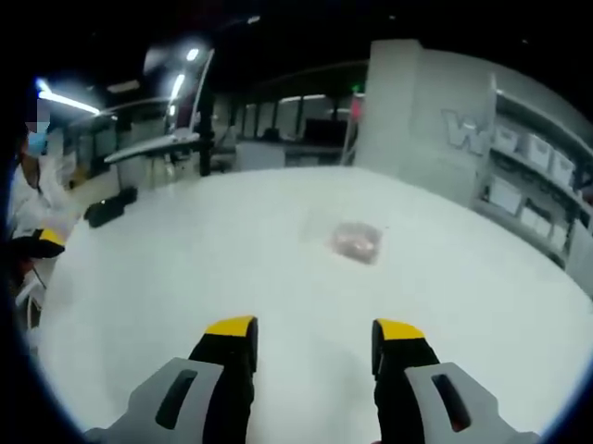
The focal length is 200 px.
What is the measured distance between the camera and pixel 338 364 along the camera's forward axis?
0.121 metres

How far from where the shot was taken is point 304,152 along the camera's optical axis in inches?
84.14

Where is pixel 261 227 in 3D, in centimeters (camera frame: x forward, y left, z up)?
(29.3, 7.3, 0.4)

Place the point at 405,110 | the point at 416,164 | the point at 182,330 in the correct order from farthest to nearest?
the point at 416,164 → the point at 405,110 → the point at 182,330

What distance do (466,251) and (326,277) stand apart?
31.6 centimetres

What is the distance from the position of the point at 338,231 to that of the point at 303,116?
364.9cm

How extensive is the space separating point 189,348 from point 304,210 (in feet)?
0.990

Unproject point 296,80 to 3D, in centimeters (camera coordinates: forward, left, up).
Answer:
(296.2, 26.2, 285.7)

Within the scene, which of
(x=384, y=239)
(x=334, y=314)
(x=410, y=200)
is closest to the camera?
(x=334, y=314)

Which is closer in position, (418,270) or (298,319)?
(298,319)

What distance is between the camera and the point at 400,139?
6.782ft

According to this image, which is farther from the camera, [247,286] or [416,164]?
[416,164]

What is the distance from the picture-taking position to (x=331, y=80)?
104.42 inches

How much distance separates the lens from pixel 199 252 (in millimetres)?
215

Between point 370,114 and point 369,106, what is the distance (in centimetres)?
11.0

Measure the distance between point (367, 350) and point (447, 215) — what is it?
526mm

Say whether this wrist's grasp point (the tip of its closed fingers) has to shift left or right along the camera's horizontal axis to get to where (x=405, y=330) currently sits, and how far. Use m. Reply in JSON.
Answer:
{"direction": "right", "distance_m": 0.037}

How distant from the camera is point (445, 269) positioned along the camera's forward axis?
0.242m

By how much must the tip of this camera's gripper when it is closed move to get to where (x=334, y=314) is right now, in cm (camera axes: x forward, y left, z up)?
(3.8, -1.2, -2.2)

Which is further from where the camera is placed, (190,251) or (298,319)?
(190,251)

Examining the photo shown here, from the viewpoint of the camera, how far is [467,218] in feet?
1.692

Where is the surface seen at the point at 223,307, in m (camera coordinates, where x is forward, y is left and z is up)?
(0.154, 0.077, -0.070)

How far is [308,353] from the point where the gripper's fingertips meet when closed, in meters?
0.041

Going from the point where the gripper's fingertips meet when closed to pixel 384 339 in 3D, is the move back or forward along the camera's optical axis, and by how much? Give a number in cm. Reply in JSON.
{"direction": "back", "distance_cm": 5.0}

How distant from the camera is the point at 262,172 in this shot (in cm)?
62.0

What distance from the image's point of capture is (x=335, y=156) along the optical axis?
2479 mm

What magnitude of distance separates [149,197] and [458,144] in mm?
2736
